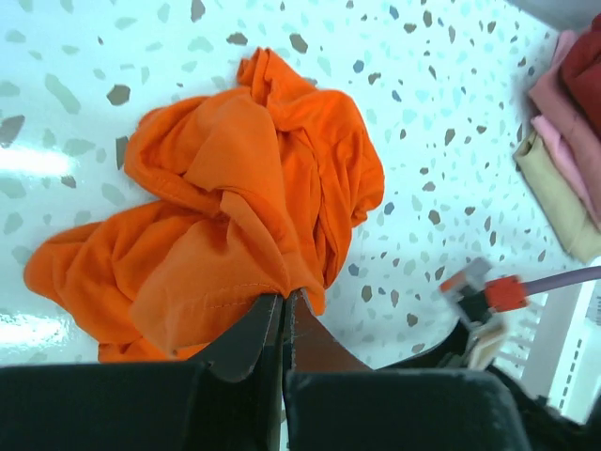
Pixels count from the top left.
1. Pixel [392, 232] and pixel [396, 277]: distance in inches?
2.1
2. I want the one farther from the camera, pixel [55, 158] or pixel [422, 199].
pixel [422, 199]
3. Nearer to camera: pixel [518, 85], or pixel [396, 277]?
pixel [396, 277]
